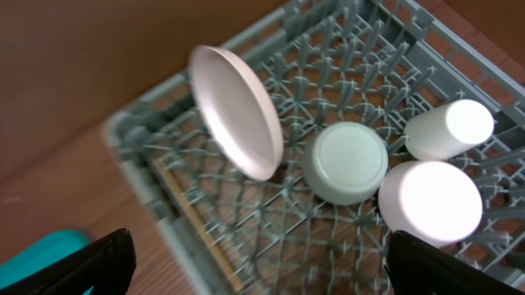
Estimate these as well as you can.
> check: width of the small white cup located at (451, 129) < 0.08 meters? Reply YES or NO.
YES
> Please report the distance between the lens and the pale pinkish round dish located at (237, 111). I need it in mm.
352 millimeters
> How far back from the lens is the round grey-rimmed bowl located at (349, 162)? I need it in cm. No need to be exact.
34 centimeters
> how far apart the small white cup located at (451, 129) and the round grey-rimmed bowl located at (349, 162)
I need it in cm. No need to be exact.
12 centimeters
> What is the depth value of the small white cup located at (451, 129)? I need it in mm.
316 millimeters
